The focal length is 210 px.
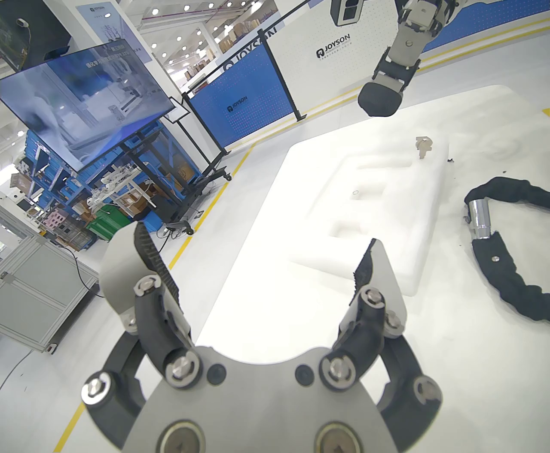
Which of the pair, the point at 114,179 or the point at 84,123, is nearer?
the point at 84,123

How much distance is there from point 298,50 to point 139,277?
336.2 cm

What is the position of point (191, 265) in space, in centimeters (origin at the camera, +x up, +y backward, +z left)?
(-30.8, -180.7, 62.9)

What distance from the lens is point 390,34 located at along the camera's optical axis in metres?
2.142

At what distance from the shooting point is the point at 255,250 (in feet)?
1.458

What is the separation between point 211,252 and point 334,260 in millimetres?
1580

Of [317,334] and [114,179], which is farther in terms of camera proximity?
[114,179]

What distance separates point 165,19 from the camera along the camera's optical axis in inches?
140.73

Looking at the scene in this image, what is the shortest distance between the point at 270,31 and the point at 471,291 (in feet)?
11.090

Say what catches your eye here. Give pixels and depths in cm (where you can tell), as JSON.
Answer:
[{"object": "key", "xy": [423, 147]}, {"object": "chain lock", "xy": [507, 274]}, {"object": "tray", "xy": [399, 205], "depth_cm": 30.0}]

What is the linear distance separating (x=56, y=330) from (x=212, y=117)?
3.657m

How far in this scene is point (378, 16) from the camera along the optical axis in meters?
2.047

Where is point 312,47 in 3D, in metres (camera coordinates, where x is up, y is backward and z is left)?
(2.267, -2.431, -0.610)

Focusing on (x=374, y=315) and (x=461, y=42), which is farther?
(x=461, y=42)

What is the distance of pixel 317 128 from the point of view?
250.7 centimetres

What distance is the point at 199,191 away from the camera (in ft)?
9.241

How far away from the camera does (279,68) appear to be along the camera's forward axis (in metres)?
2.697

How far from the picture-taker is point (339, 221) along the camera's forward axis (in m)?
0.334
